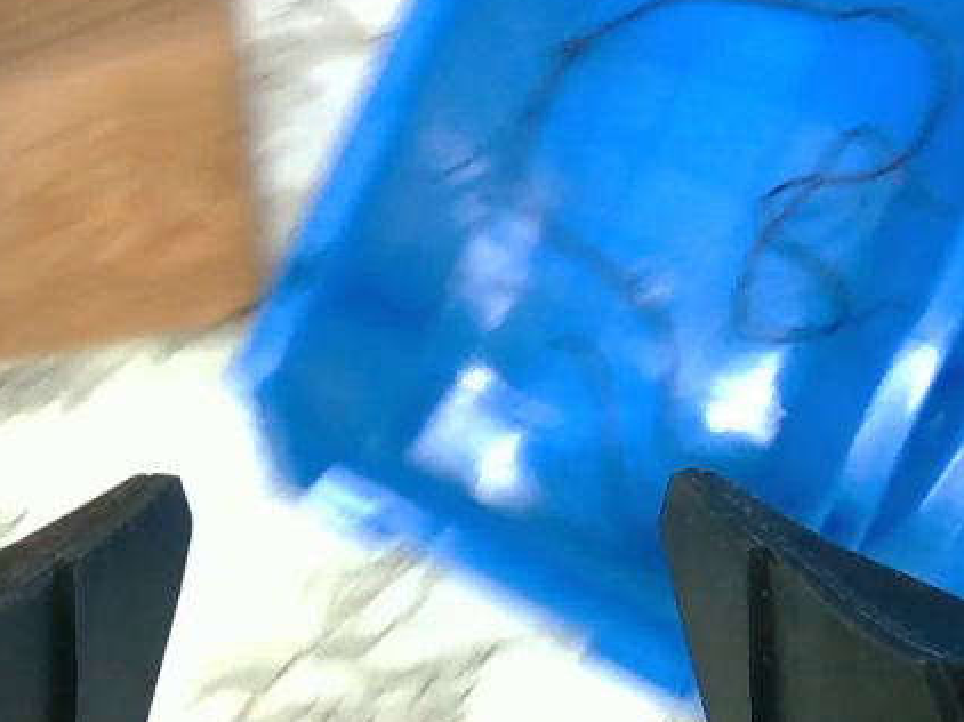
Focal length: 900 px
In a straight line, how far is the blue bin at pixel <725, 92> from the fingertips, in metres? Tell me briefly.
From the fingertips, the distance to the blue bin at pixel <725, 92> comes to 0.220 m.

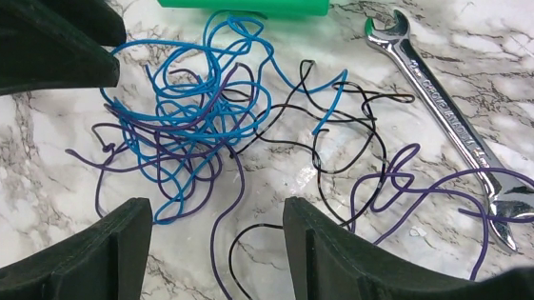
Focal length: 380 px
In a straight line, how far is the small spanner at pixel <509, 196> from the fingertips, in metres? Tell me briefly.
From the fingertips, the distance to the small spanner at pixel <509, 196> comes to 0.137 m.

